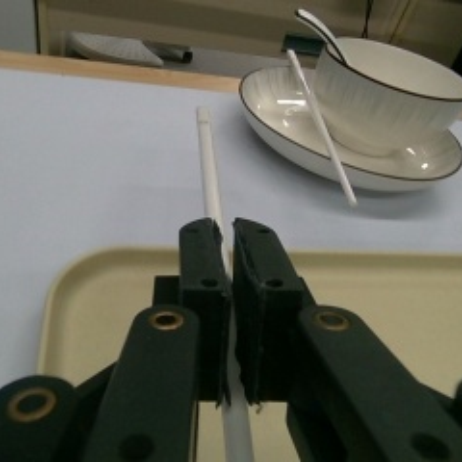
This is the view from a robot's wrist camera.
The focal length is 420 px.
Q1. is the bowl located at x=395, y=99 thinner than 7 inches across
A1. Yes.

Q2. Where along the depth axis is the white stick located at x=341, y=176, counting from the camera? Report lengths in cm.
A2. Approximately 24.3 centimeters.

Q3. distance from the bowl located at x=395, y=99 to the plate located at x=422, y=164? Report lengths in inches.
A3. ~2.9 inches

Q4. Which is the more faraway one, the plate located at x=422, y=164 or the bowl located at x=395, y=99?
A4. That would be the plate.

